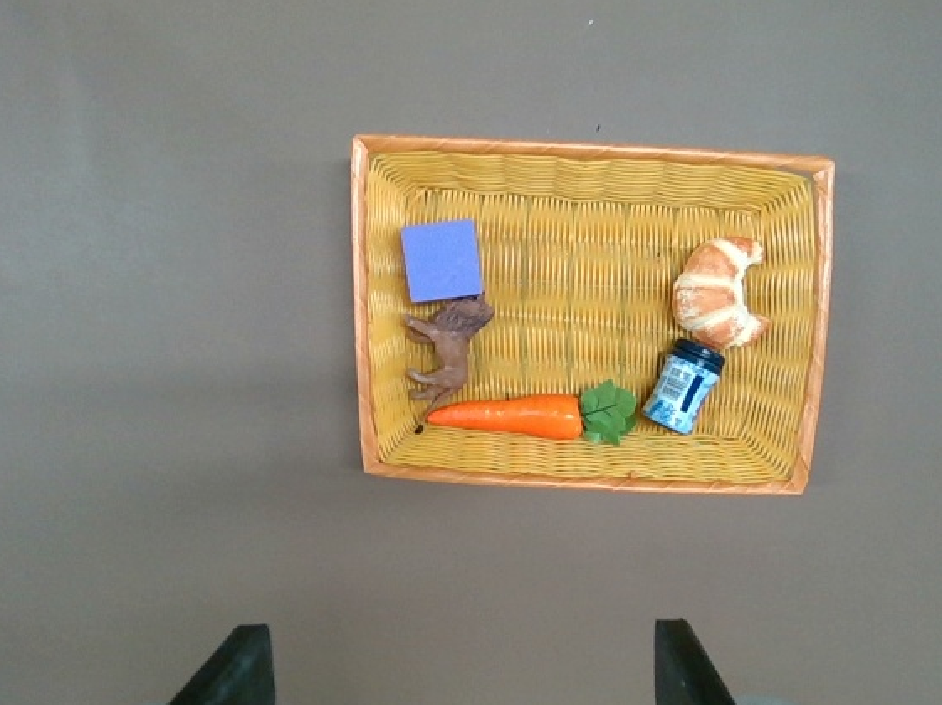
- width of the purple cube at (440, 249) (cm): 5.9
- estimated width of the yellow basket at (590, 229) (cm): 39.7
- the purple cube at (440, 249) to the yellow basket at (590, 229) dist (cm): 14.7
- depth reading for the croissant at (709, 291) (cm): 55.8
